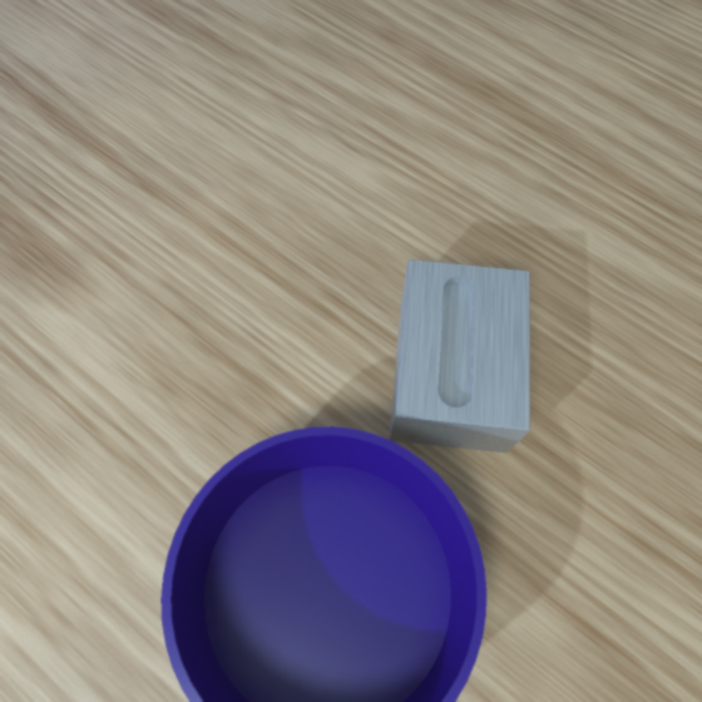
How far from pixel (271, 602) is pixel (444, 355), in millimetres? 111
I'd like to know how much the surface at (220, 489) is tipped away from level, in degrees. 87
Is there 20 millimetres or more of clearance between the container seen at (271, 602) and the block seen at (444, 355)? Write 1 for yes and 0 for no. 0
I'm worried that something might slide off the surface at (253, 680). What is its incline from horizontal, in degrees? 0
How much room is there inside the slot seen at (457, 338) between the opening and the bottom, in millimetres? 7
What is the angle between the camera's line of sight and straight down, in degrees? 22
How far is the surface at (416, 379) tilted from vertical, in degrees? 90
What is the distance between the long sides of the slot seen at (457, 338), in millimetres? 12
